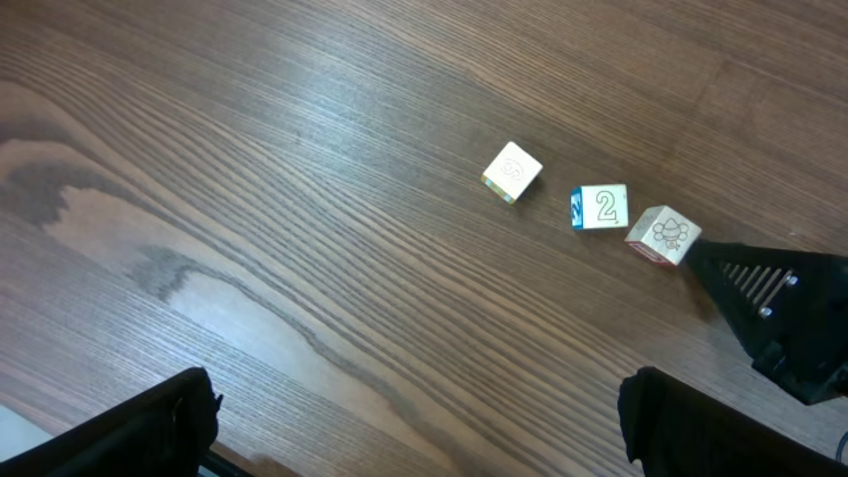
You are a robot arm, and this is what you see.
The picture cube at (664,233) is where the plain cube at (513,170) has to end up. Which way does it move, left or right? Answer: right
Does the width of the plain cube at (513,170) exceed 0.04 metres? Return a boolean. Answer: false
